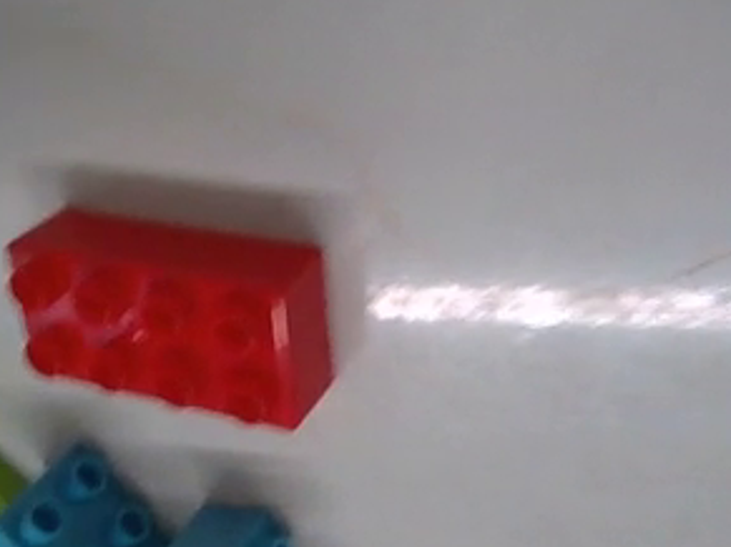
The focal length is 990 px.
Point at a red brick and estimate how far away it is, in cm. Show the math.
Pixel: (174, 312)
Opposite edges: (12, 294), (333, 341)
Span in the image = √((333 - 12)² + (341 - 294)²) = 324 px
Real span ≈ 6.7 cm
Depth = focal length × real span / span in the image = 990 × 6.7 / 324 = 20.5 cm
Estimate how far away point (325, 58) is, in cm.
17.5
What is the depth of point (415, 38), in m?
0.167
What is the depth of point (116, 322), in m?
0.194
